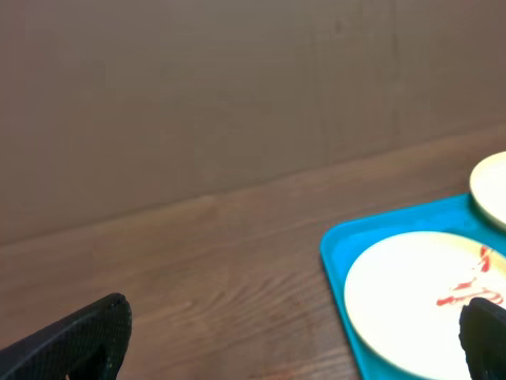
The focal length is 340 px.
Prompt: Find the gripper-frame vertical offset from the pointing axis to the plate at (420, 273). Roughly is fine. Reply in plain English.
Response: In the end effector's frame, the vertical correction needed to align with the plate at (420, 273) is 19 centimetres down.

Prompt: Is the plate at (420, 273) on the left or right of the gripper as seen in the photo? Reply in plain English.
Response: Relative to my fingers, the plate at (420, 273) is on my right.

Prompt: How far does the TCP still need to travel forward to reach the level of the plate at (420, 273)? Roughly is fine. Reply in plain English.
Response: In the pointing direction, the distance still to close between the jaws and the plate at (420, 273) is 25 centimetres.

